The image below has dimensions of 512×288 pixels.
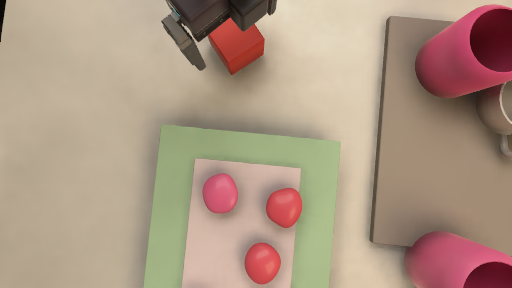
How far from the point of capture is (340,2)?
1.532 feet

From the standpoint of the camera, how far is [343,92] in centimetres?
46.0

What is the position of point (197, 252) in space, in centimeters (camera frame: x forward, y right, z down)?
(38.4, -7.5, 13.9)

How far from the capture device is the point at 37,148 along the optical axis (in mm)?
455

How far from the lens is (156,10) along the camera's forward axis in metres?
0.465

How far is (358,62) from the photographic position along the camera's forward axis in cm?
46.3

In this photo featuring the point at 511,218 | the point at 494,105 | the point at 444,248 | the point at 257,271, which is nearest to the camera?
the point at 257,271

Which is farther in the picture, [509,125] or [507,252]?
[507,252]

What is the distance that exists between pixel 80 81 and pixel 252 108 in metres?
0.267

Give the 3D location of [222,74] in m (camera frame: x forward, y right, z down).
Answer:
(0.461, -0.051, -0.107)

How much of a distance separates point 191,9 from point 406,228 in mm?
405

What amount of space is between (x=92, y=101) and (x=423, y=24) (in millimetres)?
514

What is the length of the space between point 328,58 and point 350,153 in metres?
0.150

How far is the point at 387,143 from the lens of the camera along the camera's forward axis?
1.449 feet

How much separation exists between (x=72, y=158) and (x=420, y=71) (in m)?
0.531

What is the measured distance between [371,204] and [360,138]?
0.331ft

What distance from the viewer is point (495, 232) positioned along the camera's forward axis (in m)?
0.436

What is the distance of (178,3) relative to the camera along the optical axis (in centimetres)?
25.2

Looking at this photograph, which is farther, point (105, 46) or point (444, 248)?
point (105, 46)

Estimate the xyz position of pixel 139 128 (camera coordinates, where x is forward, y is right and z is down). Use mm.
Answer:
(457, -177, -24)

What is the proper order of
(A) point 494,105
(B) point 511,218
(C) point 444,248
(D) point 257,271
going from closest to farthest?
(D) point 257,271 → (C) point 444,248 → (A) point 494,105 → (B) point 511,218

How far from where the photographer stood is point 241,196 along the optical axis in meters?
0.388
